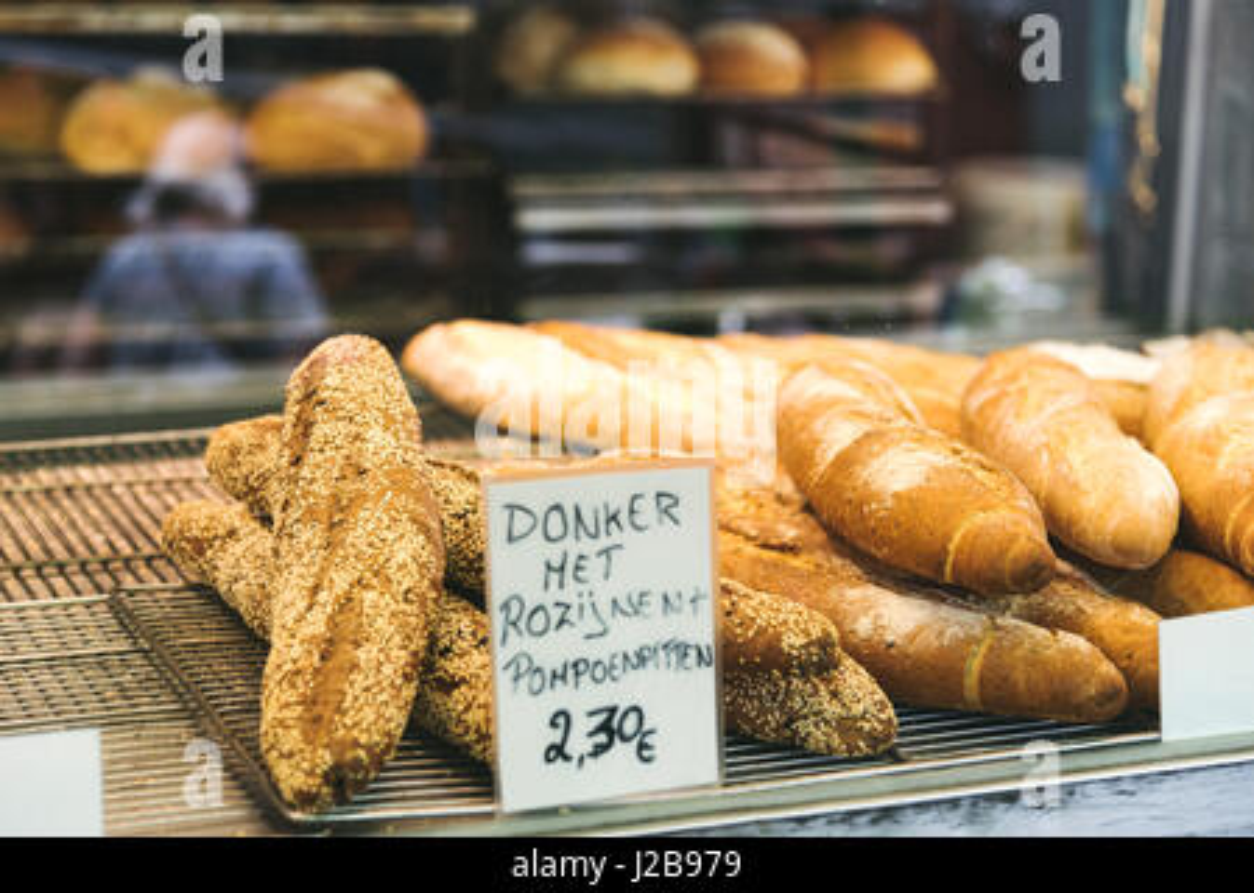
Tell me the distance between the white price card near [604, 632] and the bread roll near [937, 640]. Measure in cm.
18.1 centimetres.

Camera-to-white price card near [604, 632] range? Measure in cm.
105.5 centimetres.

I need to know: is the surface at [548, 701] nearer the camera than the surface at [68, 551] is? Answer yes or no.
Yes.

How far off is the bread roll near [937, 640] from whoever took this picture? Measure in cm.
114.0 centimetres.

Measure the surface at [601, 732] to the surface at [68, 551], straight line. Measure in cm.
42.0 centimetres.

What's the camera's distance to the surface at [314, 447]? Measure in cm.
116.1 centimetres.

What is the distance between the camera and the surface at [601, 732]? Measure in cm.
104.9 centimetres.

